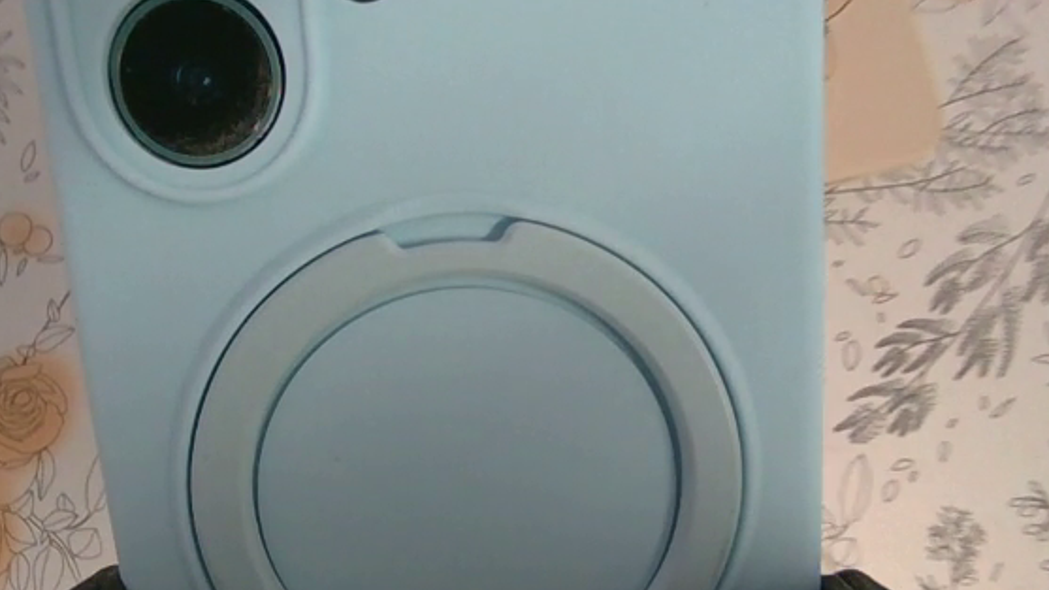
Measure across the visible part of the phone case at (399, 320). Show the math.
Real size: about 7.5 cm
Edges: (80, 320), (820, 320)
Apparent size = 820 - 80 = 740 px
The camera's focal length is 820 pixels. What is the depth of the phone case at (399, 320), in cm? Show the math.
Distance = focal length * real size / apparent size = 820 * 7.5 / 740 = 8.3 cm
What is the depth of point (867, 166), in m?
0.25
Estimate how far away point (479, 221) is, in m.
0.08
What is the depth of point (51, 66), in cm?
7.7
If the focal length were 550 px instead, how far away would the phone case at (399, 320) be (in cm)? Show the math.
Distance = focal length * real size / apparent size = 550 * 7.5 / 740 = 5.6 cm
